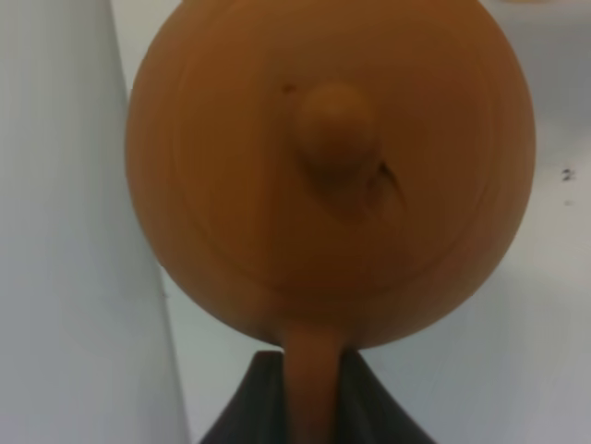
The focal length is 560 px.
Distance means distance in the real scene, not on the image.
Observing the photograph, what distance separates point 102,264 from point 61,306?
27 mm

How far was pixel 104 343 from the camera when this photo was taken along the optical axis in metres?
0.286

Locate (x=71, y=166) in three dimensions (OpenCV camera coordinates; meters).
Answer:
(-0.108, -0.025, 0.274)

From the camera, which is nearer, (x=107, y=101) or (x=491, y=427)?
(x=491, y=427)

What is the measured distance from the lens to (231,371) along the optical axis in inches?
10.48

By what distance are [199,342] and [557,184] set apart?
6.97 inches

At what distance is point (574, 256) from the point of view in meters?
0.183

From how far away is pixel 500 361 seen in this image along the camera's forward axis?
20.8 cm

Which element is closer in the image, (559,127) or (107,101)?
(559,127)

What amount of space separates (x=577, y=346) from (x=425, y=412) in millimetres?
71

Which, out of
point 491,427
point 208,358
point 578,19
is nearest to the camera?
point 578,19

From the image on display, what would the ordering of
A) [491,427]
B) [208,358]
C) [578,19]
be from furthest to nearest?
[208,358]
[491,427]
[578,19]

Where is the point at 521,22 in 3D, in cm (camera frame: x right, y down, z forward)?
(7.2, -6.2, 18.1)

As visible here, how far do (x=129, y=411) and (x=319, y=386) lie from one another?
23.2cm

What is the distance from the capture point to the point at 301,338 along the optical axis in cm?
9.2

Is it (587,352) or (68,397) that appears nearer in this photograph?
(587,352)

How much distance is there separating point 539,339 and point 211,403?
0.156 metres

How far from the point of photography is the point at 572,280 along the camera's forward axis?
18.4cm

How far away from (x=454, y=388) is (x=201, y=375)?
0.122 metres

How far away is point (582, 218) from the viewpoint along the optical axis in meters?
0.179

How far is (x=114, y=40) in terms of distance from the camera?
0.273m

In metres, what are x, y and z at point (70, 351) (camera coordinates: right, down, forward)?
(-0.111, 0.065, 0.280)

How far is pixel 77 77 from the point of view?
272 millimetres
